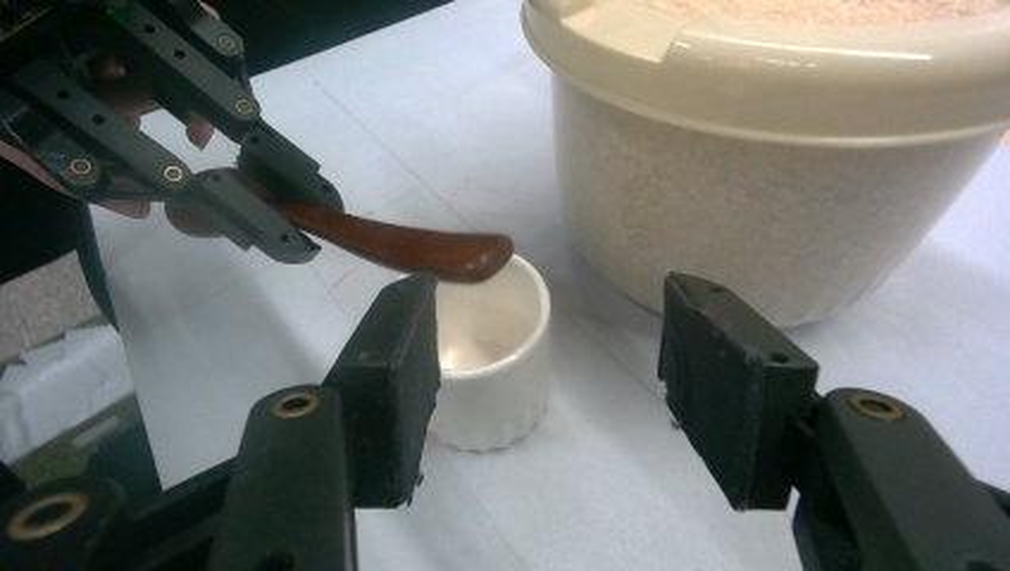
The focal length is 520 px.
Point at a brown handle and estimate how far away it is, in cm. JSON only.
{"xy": [458, 255], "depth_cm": 13.5}
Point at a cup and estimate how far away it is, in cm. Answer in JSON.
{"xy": [491, 315], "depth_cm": 23.8}
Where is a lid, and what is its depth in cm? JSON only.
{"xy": [808, 84], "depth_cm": 13.4}
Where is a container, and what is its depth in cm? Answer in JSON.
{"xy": [777, 141], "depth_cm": 14.5}
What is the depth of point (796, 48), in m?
0.133
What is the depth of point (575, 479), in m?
0.217
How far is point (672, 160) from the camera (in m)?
0.178
